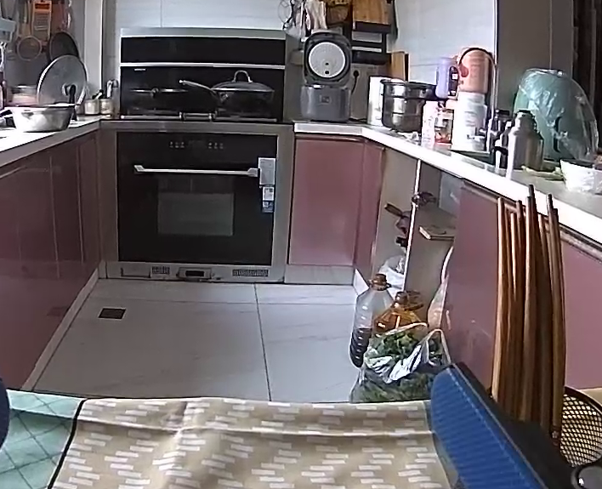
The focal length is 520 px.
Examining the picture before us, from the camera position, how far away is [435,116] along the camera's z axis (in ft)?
6.513

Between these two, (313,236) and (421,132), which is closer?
(421,132)

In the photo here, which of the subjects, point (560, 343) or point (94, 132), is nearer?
point (560, 343)

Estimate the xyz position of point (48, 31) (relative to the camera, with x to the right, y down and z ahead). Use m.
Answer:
(-1.337, -1.159, 2.431)

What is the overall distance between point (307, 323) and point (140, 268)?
0.892 m

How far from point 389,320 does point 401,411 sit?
4.382 ft

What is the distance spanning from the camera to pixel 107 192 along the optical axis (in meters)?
2.358

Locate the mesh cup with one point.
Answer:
[588,432]

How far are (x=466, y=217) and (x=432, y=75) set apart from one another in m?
1.196

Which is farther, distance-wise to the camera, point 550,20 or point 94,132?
point 94,132

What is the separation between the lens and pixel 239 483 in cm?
32.8

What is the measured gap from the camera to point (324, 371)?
1.871m

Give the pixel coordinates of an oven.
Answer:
(201, 207)

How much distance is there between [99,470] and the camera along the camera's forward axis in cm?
31.6

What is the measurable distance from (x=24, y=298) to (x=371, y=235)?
1.561 m

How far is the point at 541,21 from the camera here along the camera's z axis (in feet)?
5.724

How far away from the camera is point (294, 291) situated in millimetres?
2575

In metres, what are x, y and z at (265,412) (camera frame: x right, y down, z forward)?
(-0.025, 0.131, 0.395)

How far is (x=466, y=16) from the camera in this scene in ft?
6.437
